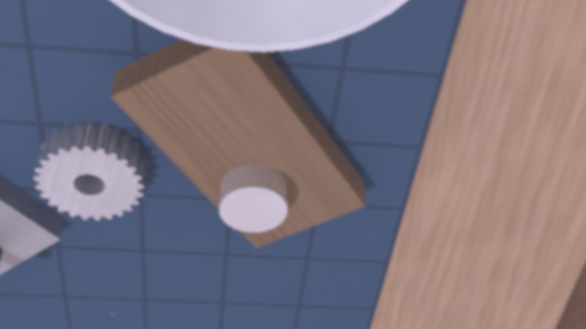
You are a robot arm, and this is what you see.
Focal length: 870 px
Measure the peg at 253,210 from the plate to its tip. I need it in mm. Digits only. 14
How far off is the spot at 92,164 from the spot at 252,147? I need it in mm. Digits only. 74
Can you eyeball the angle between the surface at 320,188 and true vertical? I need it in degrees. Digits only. 90
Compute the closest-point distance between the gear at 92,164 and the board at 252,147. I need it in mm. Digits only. 17
